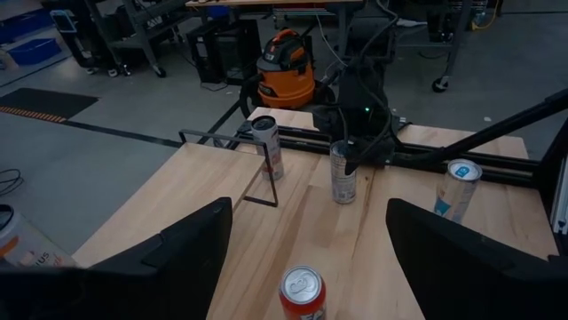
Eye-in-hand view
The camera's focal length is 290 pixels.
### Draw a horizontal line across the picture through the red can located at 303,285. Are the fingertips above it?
Yes

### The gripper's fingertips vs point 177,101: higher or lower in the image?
Lower

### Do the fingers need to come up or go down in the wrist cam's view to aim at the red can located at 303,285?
Down

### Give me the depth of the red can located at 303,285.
15.0 in

